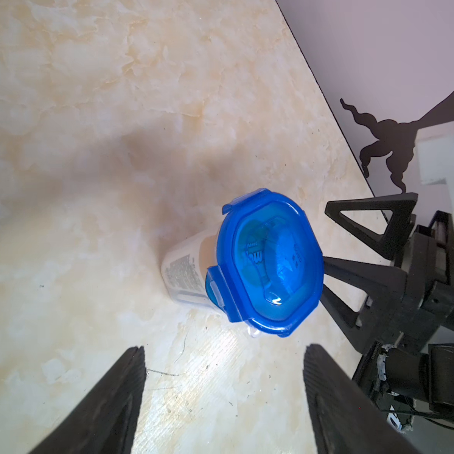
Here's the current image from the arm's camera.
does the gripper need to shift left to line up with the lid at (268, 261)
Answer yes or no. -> no
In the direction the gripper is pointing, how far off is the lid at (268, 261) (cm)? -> Estimated 7.3 cm.
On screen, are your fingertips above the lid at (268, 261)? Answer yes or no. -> No.
